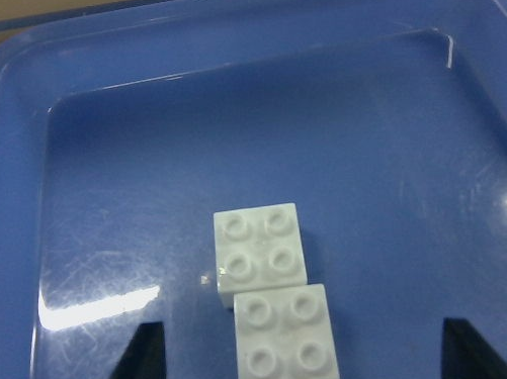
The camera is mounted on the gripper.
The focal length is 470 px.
Going 10 centimetres along the direction the fingers point: short of the blue tray seen at [0, 124] still?
Answer: no
quick check: the blue tray seen at [0, 124] left or right of the tool tip
Answer: left
To point directly at the blue tray seen at [0, 124], which way does the arm need to shift in the wrist camera view, upward or downward?
Answer: up
The gripper should point straight at the white blocks seen at [273, 300]. How far must it move in each in-plane direction?
Answer: 0.9 centimetres to the left / 1.0 centimetres up
